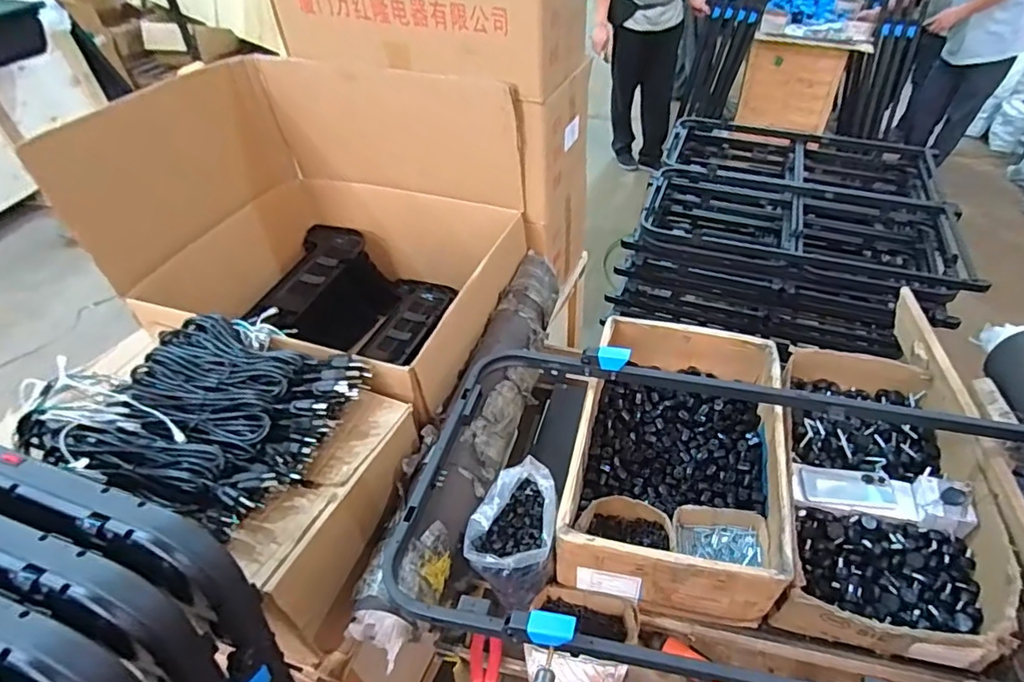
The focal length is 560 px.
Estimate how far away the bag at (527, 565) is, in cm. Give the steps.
Endpoints: (528, 455), (527, 608)
Actual size ≈ 24.7 cm
Size in the image = √((528 - 527)² + (608 - 455)²) = 153 px
Distance = focal length × actual size / size in the image = 560 × 24.7 / 153 = 90.4 cm
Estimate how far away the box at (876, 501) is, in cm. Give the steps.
Endpoints: (792, 477), (976, 513)
Actual size ≈ 33.0 cm
Size in the image = √((976 - 792)² + (513 - 477)²) = 187 px
Distance = focal length × actual size / size in the image = 560 × 33.0 / 187 = 98.8 cm
